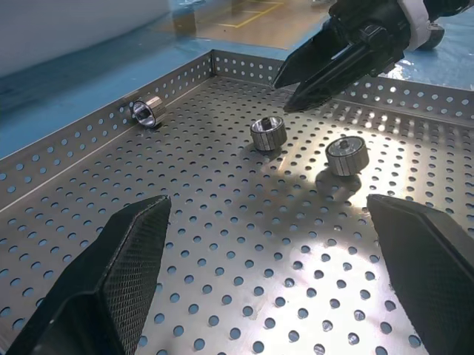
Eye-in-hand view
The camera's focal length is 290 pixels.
In this image, is the small shiny ribbed metal roller @ x=348, y=154 narrower than 2 centimeters? Answer yes or no.
=> No
Depth of the small shiny ribbed metal roller @ x=348, y=154 from the viewer in centimetres?
=> 24.9
